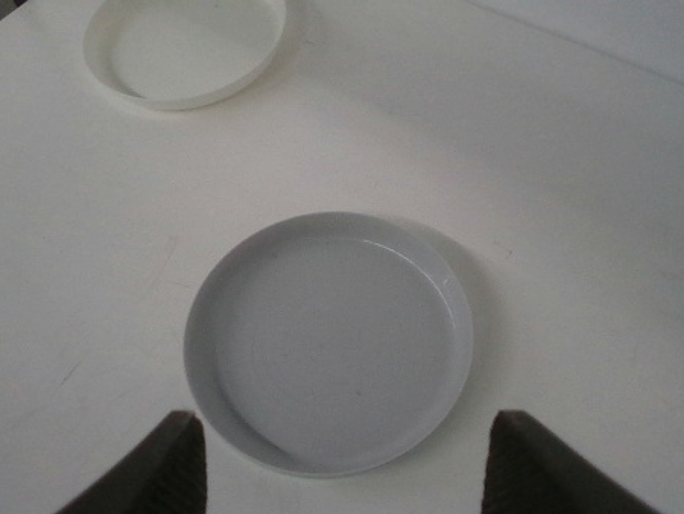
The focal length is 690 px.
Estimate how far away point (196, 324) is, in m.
0.450
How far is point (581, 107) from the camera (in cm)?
52.4
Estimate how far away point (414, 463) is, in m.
0.400
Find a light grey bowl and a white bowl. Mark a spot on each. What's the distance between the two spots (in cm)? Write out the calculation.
Light grey bowl: pixel (329, 342), depth ≈ 44.4 cm
White bowl: pixel (186, 49), depth ≈ 62.0 cm
Offset across the image ≈ 27.6 cm
Depth offset = 62.0 − 44.4 = 17.6 cm
Total distance = √(offset across the image² + depth offset²) = √(27.6² + 17.6²) = 32.7 cm
